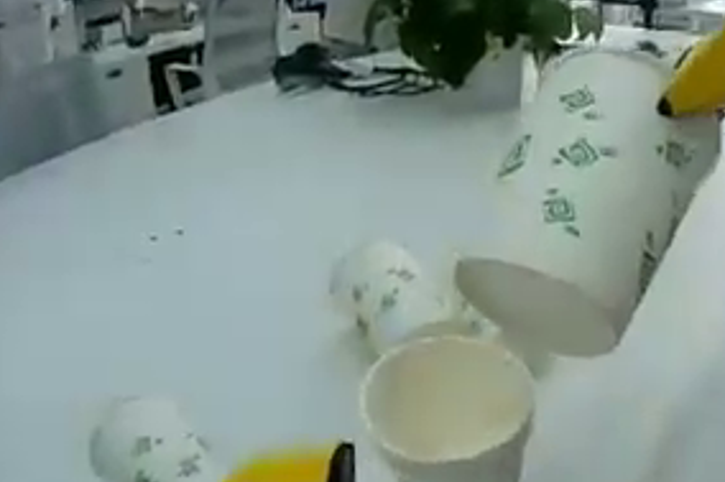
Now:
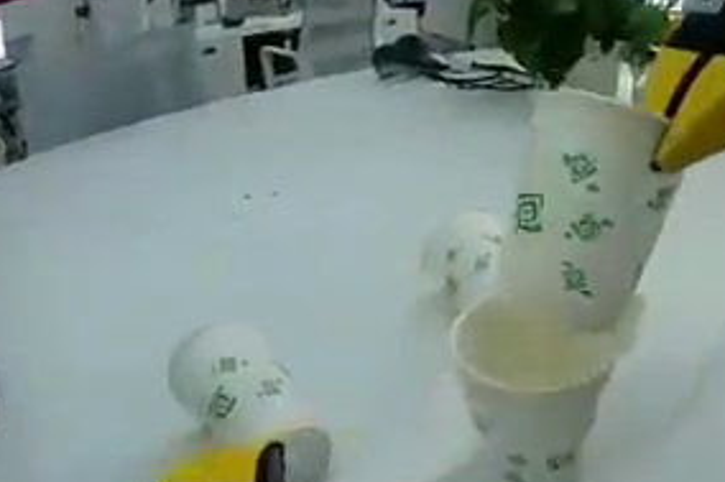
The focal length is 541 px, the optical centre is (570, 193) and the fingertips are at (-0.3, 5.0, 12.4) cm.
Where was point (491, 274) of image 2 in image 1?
[401, 311]
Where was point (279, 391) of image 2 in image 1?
[198, 469]
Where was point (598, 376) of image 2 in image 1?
[520, 431]
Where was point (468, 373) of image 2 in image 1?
[379, 440]
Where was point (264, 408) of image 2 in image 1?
out of view
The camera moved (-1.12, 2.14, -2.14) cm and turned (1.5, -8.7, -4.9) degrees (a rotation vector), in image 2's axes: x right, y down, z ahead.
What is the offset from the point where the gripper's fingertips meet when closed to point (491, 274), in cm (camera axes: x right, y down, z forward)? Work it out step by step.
Match in image 1: (401, 311)
Lens distortion: too large to triangulate
Depth ≈ 34.9 cm
Right of the camera = (x − centre x) × depth ÷ focal length = (491 − 570) × 34.9 ÷ 541 = -5.1 cm
Down from the camera = (y − centre y) × depth ÷ focal length = (274 − 193) × 34.9 ÷ 541 = 5.2 cm
Offset = (right, down, depth) − fingertips = (-5.1, 5.2, 34.9) − (-0.3, 5.0, 12.4) = (-4.8, 0.2, 22.5) cm
Is that point where the fingertips would close? no
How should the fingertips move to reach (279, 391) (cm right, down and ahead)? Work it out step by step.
Match in image 1: (198, 469)
Lens distortion: too large to triangulate
Depth ≈ 22.9 cm
Right of the camera ≈ -14.6 cm
Down from the camera ≈ 9.9 cm
Offset = (right, down, depth) − fingertips = (-14.6, 9.9, 22.9) − (-0.3, 5.0, 12.4) = (-14.3, 4.9, 10.5) cm
Is that point where the fingertips would close? no
